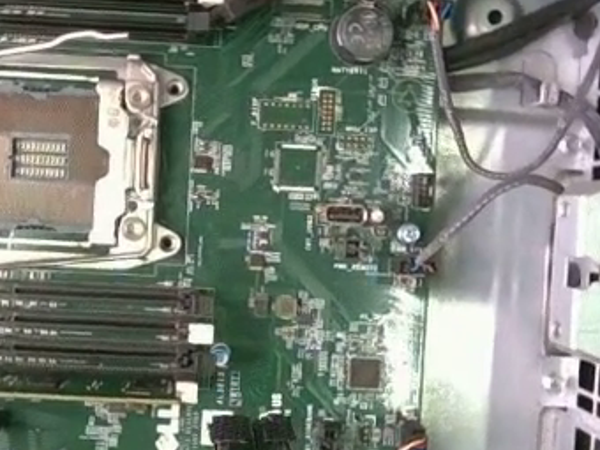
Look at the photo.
distance camera the spot at column 210, row 170
A: 0.097 m B: 0.251 m C: 0.156 m D: 0.060 m
B
Distance of the spot at column 196, row 316 from the lens?
A: 0.121 m B: 0.235 m
B
Which one is closer up, the spot at column 315, row 438 or the spot at column 586, row 311?
A: the spot at column 586, row 311 B: the spot at column 315, row 438
A
How far apart, point to point, are the spot at column 315, row 438 and the spot at column 399, row 443?
A: 0.016 m B: 0.031 m C: 0.008 m
B
In three-dimensional space, how far apart are the spot at column 210, row 170 and the spot at column 196, row 316?
A: 0.077 m B: 0.054 m C: 0.037 m D: 0.026 m
B
Q: distance between the spot at column 586, row 311 and the spot at column 272, row 177?
A: 0.114 m B: 0.223 m C: 0.437 m D: 0.058 m
A
Say whether the spot at column 399, row 443 is located less than 0.41 m from the camera that shot this.
A: Yes B: No
A
Depth of the spot at column 288, row 110 from the viewer?
A: 0.613 m B: 0.396 m C: 0.165 m D: 0.255 m
D
